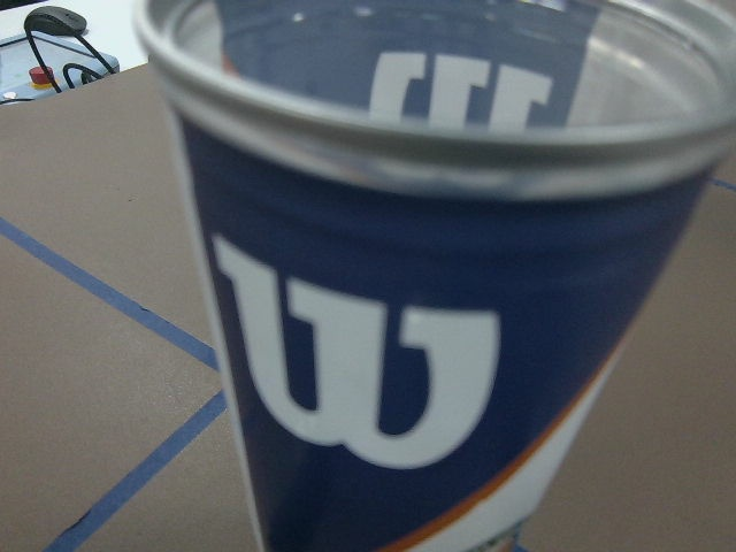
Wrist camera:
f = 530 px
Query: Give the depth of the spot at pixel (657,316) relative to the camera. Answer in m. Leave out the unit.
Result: 0.334
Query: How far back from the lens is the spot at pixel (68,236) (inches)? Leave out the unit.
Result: 14.4
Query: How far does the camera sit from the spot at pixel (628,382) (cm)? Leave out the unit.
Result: 29.4
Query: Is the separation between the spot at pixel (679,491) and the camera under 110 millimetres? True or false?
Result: False
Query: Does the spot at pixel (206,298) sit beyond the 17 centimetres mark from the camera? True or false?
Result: True
